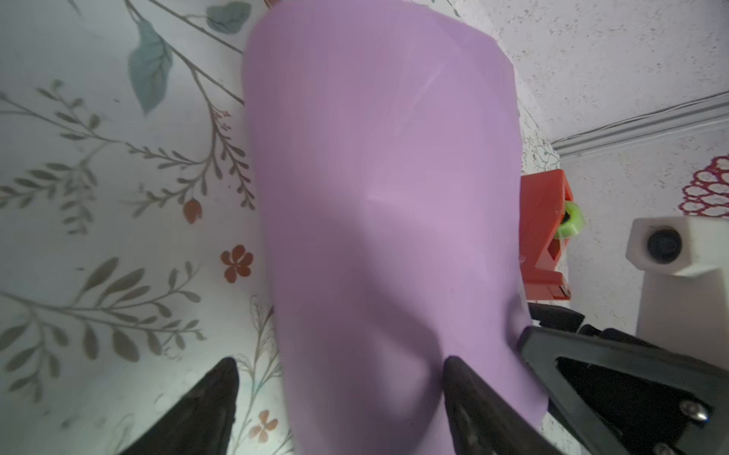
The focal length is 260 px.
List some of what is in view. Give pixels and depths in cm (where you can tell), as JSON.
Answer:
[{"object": "paper", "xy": [375, 177]}, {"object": "red tape dispenser", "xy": [542, 236], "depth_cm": 29.8}]

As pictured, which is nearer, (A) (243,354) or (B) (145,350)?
(B) (145,350)

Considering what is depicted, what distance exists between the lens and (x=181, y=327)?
0.11 meters

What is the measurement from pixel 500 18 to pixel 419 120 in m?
0.45

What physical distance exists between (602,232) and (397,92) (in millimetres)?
764

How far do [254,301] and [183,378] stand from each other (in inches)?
1.63

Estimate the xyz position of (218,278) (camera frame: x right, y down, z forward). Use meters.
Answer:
(-0.060, 0.024, 0.125)

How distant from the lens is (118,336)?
3.94 inches

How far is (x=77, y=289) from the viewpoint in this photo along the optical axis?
94 mm

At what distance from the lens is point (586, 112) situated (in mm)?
551

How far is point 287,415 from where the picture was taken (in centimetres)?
14.0

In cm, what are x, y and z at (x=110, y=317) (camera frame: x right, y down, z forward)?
(-9.0, 3.4, 9.9)

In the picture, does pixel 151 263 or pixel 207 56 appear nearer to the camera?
pixel 151 263

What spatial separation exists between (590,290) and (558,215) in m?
0.45

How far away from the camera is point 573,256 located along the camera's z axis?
617mm

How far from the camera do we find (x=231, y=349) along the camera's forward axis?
0.411 feet

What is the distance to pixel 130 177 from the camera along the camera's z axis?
4.21 inches
